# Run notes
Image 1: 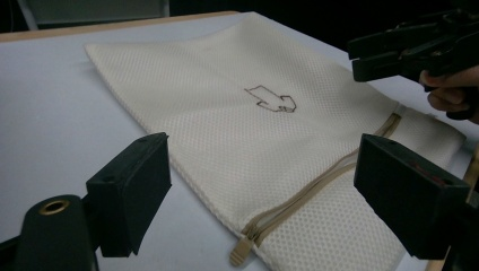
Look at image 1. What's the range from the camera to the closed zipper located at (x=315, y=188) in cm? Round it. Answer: 21
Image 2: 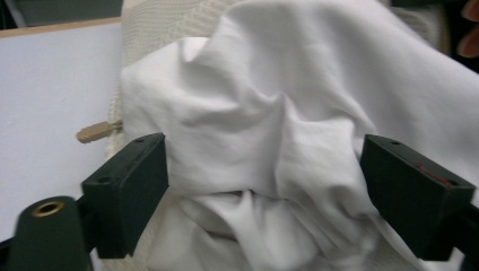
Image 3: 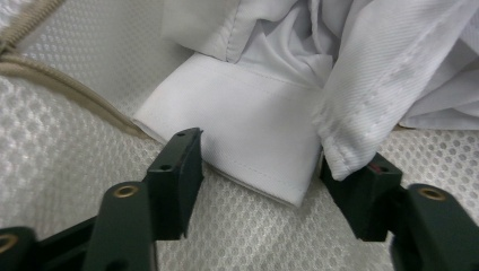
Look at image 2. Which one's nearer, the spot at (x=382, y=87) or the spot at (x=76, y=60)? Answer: spot at (x=382, y=87)
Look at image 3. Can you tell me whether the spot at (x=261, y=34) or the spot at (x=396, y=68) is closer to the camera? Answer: spot at (x=396, y=68)
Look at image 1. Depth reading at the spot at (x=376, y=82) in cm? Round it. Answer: 40
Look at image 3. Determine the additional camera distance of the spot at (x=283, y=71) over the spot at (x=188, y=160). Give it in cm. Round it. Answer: 4
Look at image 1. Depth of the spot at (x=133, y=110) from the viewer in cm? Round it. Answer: 26
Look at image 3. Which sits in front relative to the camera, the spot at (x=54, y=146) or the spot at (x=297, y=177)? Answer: spot at (x=297, y=177)
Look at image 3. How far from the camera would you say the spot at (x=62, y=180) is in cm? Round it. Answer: 11
